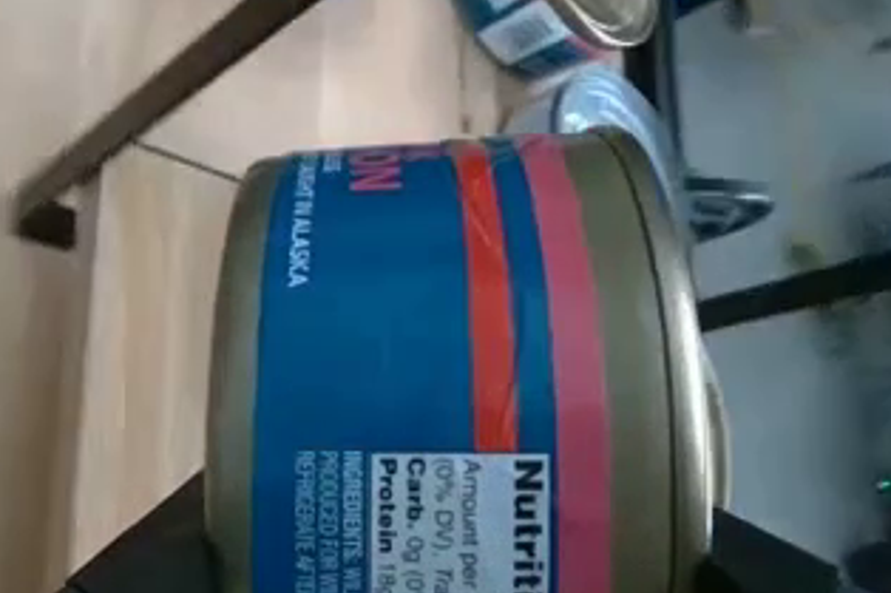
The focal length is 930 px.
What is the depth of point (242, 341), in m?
0.086
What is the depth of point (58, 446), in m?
0.220
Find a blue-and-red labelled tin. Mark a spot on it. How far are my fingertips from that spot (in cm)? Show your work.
Where the fingertips would meet: pixel (441, 510), depth ~ 10.9 cm
Blue-and-red labelled tin: pixel (461, 466), depth ~ 8.1 cm
Ahead = object depth - fingertip depth = 8.1 - 10.9 = -2.8 cm
Right of the fingertips ~ -0.1 cm
Down from the fingertips ~ -0.9 cm
Straight-line distance = sqrt(ahead**2 + right**2 + down**2) = sqrt((-2.8)**2 + (-0.1)**2 + (-0.9)**2) = 2.9 cm
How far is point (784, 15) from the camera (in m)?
3.033
